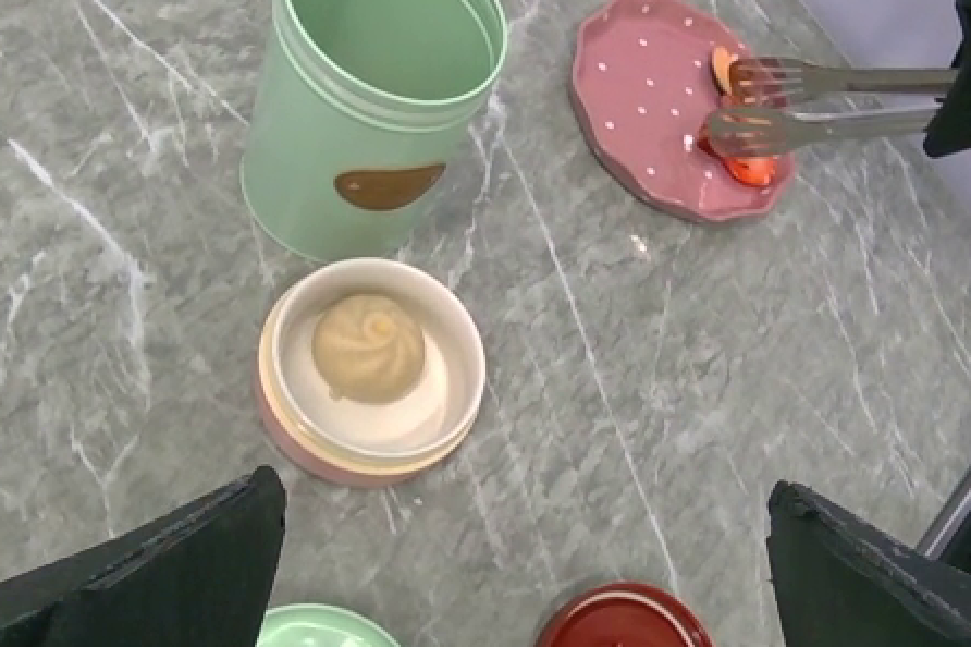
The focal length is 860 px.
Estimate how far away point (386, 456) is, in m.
0.420
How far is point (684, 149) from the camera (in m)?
0.638
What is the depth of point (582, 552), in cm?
50.5
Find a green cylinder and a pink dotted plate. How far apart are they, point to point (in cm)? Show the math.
Green cylinder: pixel (388, 38), depth ~ 45.7 cm
Pink dotted plate: pixel (643, 92), depth ~ 63.9 cm
Gap across the image ~ 16.0 cm
Depth gap = 63.9 - 45.7 = 18.2 cm
Total distance = sqrt(gap across the image**2 + depth gap**2) = sqrt(16.0**2 + 18.2**2) = 24.2 cm
